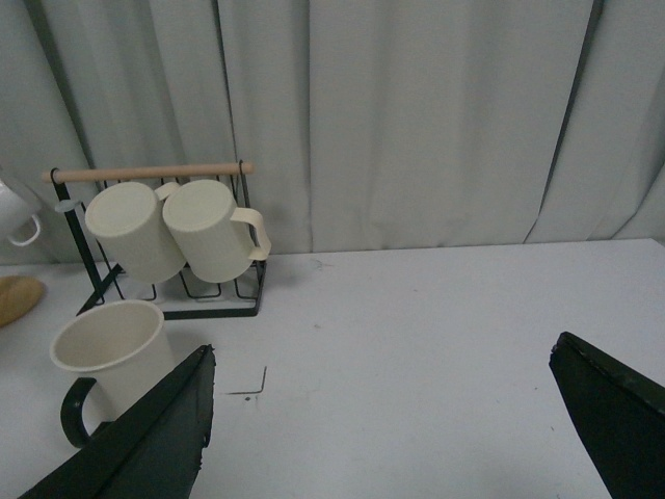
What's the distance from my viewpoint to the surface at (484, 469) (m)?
0.345 meters

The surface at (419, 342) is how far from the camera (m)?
0.480 meters

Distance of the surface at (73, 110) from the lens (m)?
0.518 meters

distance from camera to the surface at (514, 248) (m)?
0.655 meters

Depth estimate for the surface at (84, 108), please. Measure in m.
0.514 meters

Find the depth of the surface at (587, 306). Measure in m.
0.528 meters

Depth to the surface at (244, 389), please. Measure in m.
0.426 meters

